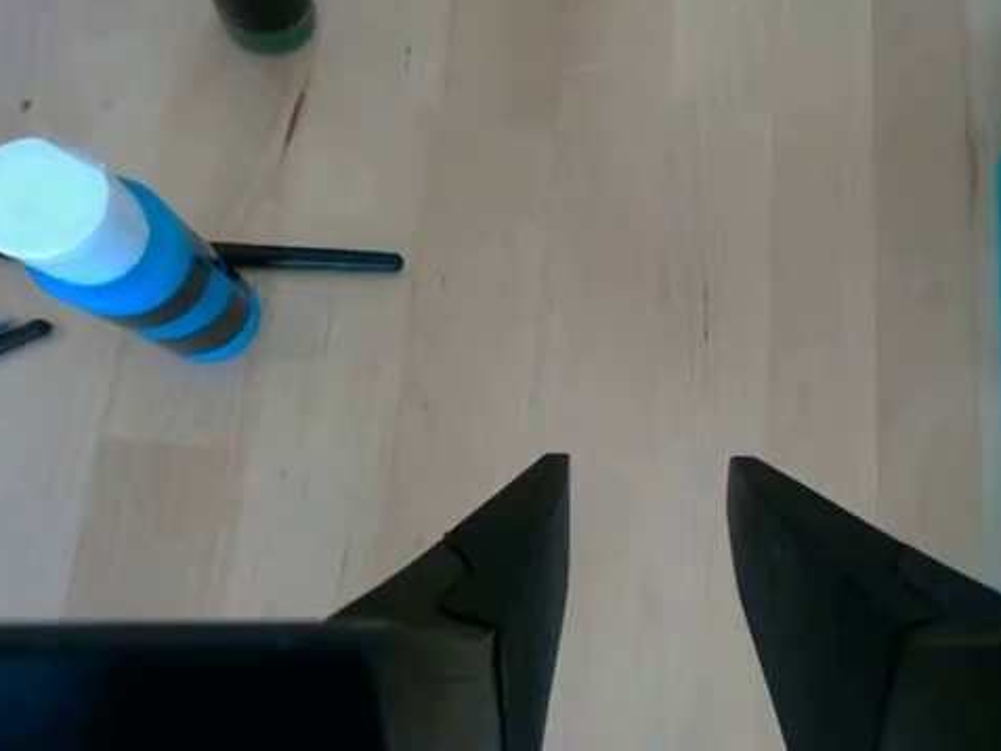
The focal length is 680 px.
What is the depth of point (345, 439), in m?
0.238
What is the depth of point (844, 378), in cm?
27.6
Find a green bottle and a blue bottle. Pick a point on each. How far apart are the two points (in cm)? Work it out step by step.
Green bottle: at (267, 34), depth ≈ 24.6 cm
Blue bottle: at (114, 256), depth ≈ 15.4 cm
Gap in the image plane ≈ 9.7 cm
Depth gap = 24.6 - 15.4 = 9.2 cm
Straight-line distance = √(gap in the image plane² + depth gap²) = √(9.7² + 9.2²) = 13.4 cm
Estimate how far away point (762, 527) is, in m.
0.089
